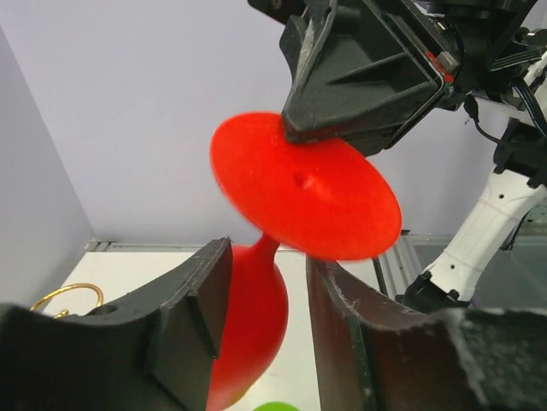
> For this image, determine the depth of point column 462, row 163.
71.5 cm
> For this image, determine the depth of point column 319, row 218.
10.6 cm
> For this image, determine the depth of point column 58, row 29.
61.5 cm
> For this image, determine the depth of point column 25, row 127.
66.8 cm
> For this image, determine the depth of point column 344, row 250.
10.1 cm
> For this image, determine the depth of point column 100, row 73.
65.5 cm
